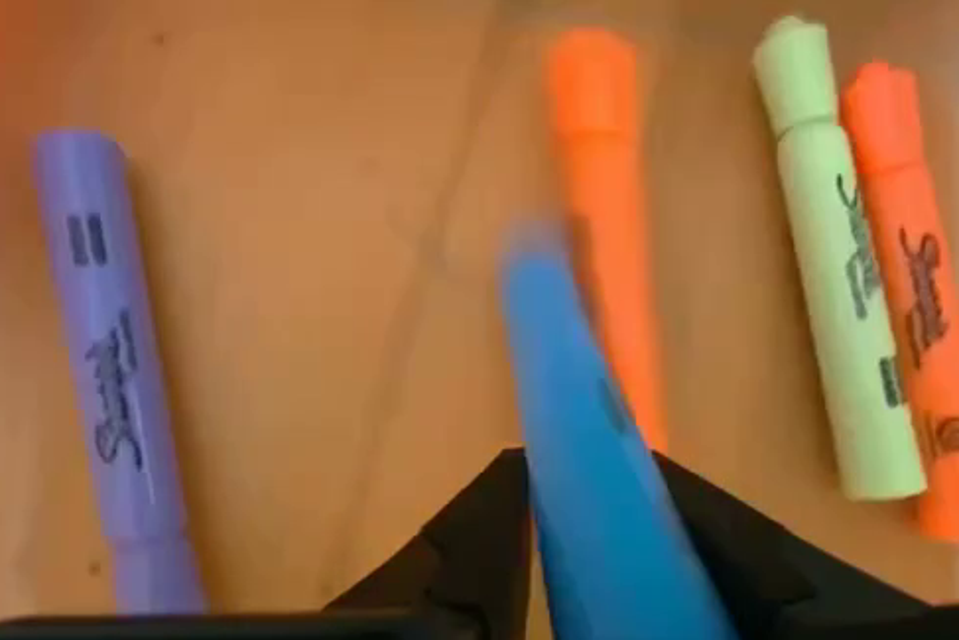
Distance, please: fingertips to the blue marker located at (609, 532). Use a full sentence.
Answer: The gap from the gripper tips to the blue marker located at (609, 532) is around 1.4 inches.
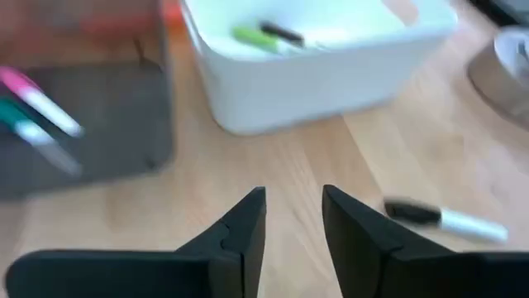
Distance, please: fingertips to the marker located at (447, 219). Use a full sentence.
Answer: The gap from the gripper tips to the marker located at (447, 219) is around 5.7 inches.
